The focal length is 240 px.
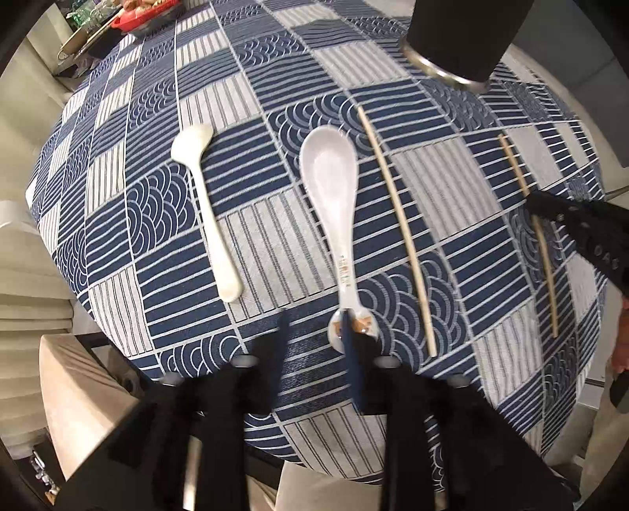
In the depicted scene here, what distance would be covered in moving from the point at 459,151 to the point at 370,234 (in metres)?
0.114

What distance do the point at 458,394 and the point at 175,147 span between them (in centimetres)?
24.1

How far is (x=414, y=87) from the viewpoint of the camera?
17.6 cm

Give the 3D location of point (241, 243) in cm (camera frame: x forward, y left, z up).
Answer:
(15.8, 4.8, 0.9)

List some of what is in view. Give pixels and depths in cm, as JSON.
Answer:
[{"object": "white spoon", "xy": [334, 204], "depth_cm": 15.3}]

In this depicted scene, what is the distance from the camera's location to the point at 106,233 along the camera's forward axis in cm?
16.7

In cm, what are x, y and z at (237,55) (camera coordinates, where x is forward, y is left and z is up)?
(19.6, 8.7, 23.0)

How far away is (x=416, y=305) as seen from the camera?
0.146 meters

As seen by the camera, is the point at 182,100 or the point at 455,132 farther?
the point at 182,100

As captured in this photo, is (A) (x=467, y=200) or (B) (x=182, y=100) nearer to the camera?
(A) (x=467, y=200)

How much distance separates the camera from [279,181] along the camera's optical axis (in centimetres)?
16.4

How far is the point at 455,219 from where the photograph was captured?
15.4 cm

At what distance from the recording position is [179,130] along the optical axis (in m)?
0.179

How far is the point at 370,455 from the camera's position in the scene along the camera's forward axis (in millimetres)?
128

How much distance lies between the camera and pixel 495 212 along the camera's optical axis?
0.154 m

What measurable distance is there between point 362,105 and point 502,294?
190 millimetres

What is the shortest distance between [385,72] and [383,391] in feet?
0.839
